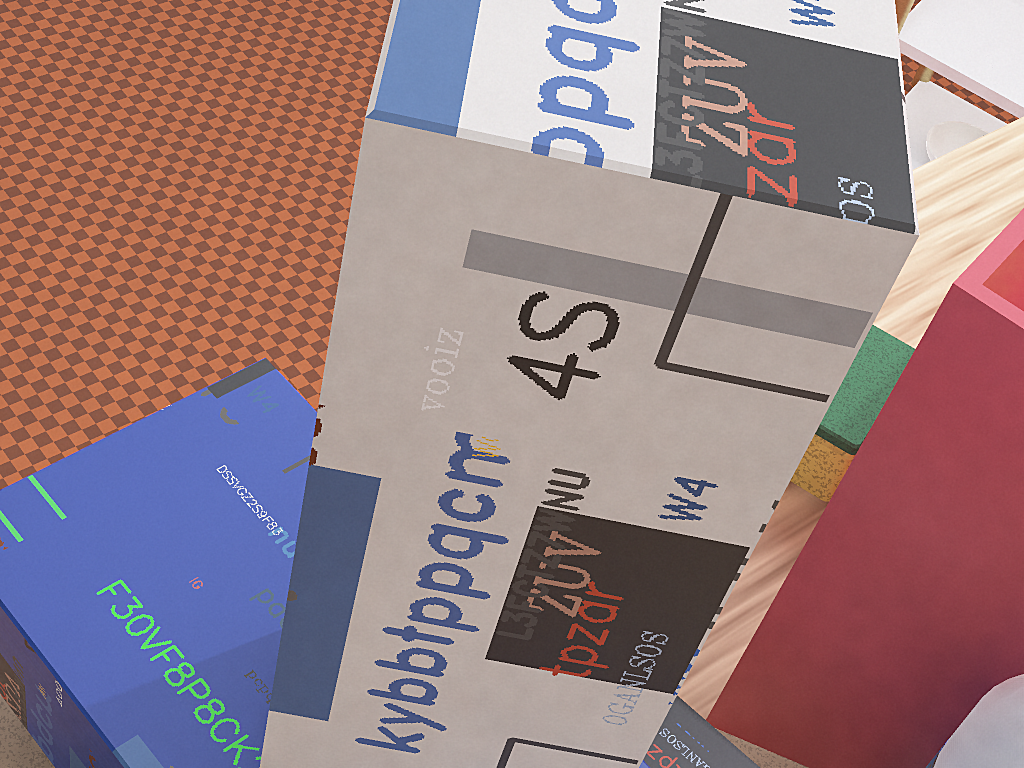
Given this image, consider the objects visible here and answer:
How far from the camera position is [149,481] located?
40.8 cm

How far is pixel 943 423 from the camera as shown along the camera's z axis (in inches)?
16.73

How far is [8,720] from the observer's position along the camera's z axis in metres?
0.436

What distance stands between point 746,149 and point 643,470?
0.053m

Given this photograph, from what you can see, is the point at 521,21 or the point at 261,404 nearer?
the point at 521,21

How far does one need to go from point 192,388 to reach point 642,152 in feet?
4.634

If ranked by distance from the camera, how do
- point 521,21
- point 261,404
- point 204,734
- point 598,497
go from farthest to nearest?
point 261,404 > point 204,734 > point 598,497 > point 521,21

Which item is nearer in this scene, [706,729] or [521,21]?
[521,21]

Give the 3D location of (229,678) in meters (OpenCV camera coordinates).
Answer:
(-0.065, 0.068, 0.377)

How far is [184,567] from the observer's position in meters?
0.394

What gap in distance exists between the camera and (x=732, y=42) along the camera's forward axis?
207 mm

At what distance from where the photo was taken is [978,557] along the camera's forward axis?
442 millimetres

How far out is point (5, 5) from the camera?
6.142 feet

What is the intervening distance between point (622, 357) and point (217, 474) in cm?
22.3

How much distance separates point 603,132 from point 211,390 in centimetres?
25.8

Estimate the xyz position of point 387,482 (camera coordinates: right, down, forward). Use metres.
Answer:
(-0.018, 0.014, 0.235)

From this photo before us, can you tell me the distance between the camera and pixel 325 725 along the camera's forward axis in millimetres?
288

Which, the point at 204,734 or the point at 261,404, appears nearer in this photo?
the point at 204,734

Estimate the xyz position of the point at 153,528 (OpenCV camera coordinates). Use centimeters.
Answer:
(-8.7, 3.5, 40.0)

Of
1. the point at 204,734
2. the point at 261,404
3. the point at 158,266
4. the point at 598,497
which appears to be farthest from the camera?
the point at 158,266

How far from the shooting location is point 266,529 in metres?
0.406

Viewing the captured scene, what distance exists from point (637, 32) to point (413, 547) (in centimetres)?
8.5

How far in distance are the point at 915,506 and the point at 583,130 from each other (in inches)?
11.14
